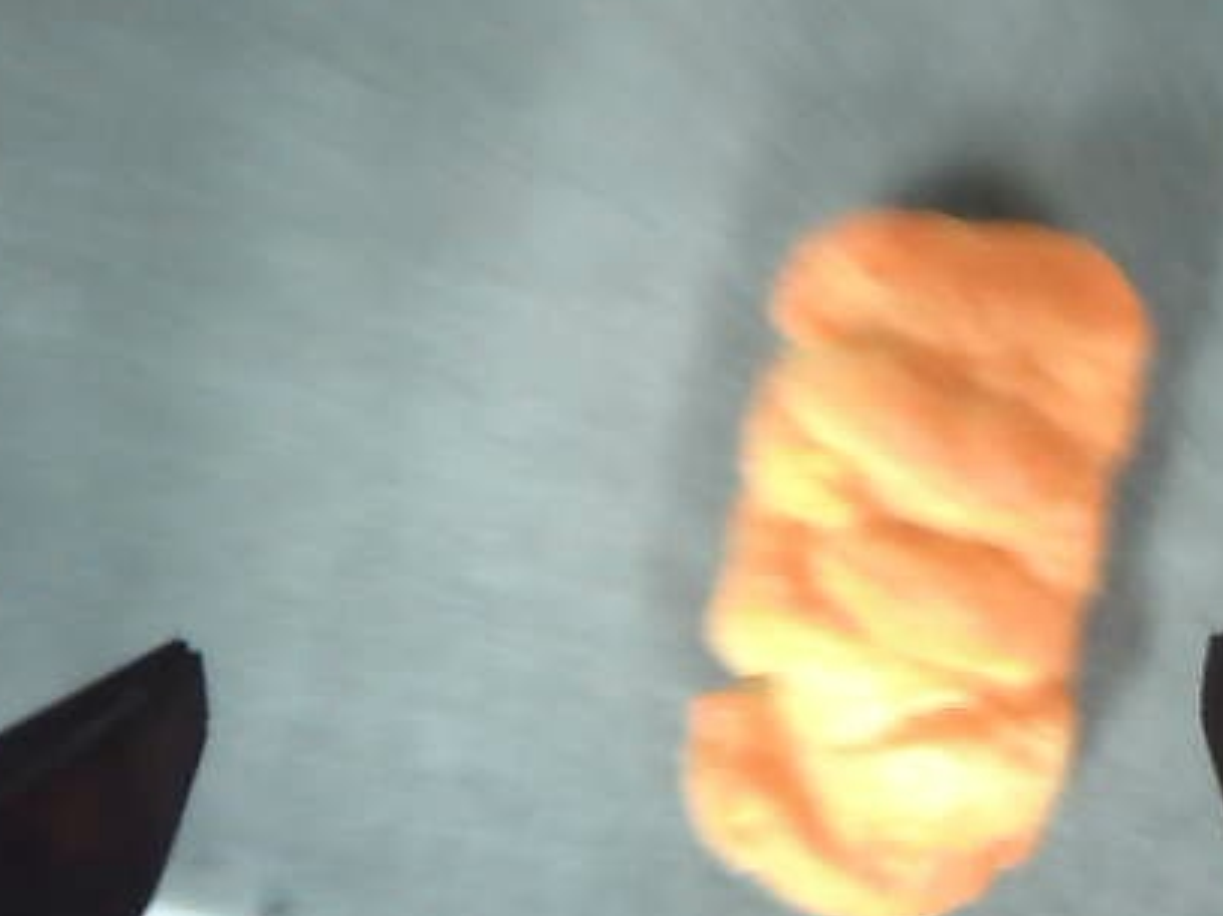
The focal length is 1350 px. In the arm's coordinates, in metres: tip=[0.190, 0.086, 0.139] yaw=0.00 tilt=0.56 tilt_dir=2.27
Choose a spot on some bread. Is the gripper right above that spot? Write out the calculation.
Bread: pixel (926, 552)
Where the gripper would land: (920, 579)
Gap right in the image ≈ 0.000 m
Gap up in the image ≈ 0.004 m
Image right, in the arm's axes = (cos(yaw), sin(yaw)) = (cos(0.00), sin(0.00)) = (1.000, 0.000)
Image up, in the arm's axes = (-sin(yaw), cos(yaw)) = (0.000, 1.000)
Move = gap right × image right + gap up × image up = 0.000 × (1.000, 0.000) + 0.004 × (0.000, 1.000) = (0.000, 0.004) m
New position = tip + move = (0.190, 0.086) + (0.000, 0.004) = (0.190, 0.090) m
Length of the move = √(0.000² + 0.004²) = 0.004 m
Lined up (within 0.02 m)? 0.004 < 0.02, so yes
